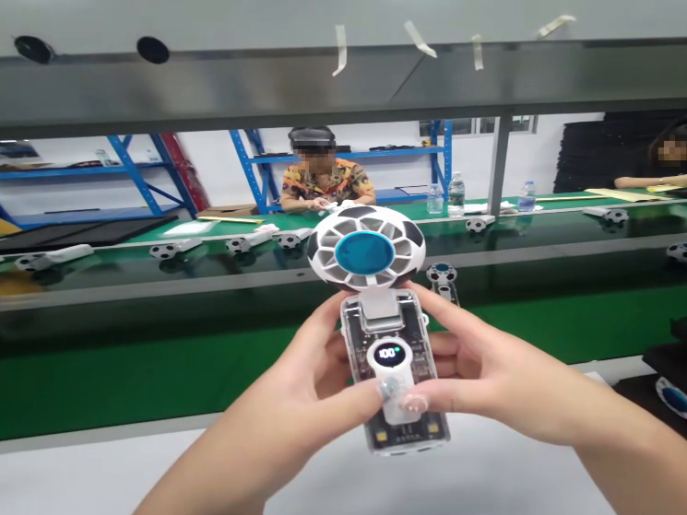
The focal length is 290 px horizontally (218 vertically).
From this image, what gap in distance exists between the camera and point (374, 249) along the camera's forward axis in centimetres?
14.1

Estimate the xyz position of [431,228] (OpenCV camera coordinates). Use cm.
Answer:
(41.4, -17.9, 129.7)

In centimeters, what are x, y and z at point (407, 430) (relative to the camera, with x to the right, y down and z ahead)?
(3.6, 12.5, 16.1)

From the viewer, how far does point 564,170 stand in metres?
3.26

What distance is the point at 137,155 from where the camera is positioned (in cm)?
369.4

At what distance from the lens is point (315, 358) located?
0.523ft

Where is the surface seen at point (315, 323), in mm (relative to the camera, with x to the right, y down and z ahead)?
(-14, 48, 171)

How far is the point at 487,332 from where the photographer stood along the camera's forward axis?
0.16 meters

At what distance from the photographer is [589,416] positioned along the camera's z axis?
0.404ft

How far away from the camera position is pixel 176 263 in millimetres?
1046

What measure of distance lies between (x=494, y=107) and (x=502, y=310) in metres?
0.90

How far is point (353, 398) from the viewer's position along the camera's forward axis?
5.35 inches

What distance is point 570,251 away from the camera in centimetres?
67.3
